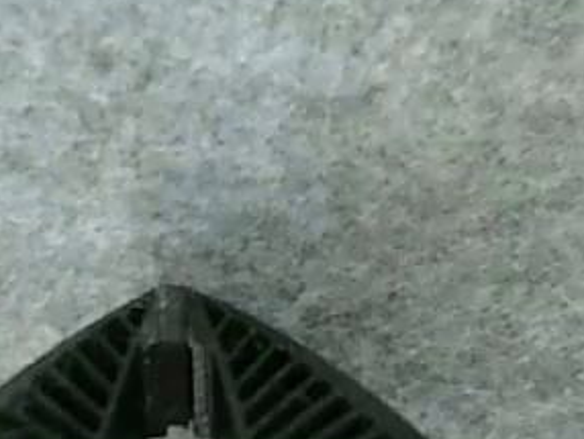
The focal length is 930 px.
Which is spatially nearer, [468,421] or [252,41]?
[252,41]

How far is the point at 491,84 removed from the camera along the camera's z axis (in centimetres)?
11.2

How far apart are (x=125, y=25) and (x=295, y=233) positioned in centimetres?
3.3

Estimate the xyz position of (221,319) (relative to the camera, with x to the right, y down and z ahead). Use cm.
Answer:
(-0.9, 1.2, 11.4)

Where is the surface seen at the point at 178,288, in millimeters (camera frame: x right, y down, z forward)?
(-14, 9, 118)

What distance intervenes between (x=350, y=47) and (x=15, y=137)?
4.1cm

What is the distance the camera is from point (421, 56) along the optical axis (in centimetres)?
10.9

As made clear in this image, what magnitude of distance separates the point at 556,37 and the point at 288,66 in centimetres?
3.1

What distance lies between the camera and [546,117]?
0.373ft

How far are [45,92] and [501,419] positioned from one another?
7.3cm

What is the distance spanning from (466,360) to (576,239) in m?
0.021

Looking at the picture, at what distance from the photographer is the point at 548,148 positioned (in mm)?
115

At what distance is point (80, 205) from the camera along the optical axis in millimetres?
113

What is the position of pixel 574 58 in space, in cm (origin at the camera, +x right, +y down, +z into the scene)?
(3.3, -1.9, 11.1)

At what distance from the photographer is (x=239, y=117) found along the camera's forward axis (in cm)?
11.0

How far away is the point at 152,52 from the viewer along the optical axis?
107mm

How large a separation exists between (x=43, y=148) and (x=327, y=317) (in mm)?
42

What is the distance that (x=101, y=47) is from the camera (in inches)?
4.17

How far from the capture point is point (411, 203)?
11.6 centimetres
